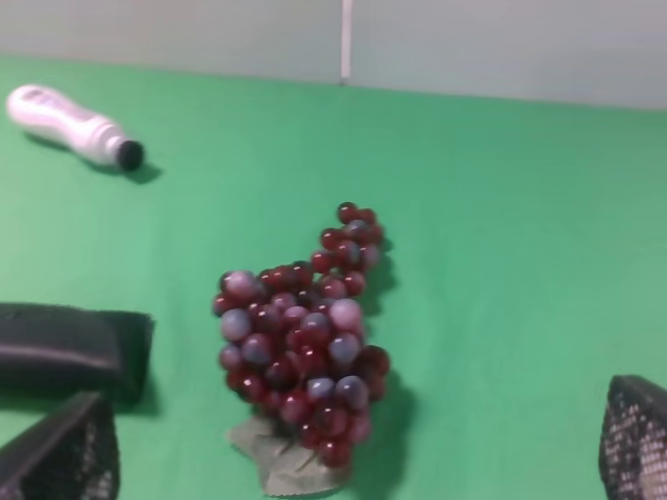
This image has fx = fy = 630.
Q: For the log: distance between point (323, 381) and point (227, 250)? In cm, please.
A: about 17.9cm
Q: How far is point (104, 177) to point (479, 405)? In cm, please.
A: about 37.0cm
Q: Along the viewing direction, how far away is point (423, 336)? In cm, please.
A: about 44.5cm
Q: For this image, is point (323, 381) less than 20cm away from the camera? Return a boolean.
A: false
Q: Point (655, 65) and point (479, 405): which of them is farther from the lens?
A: point (655, 65)
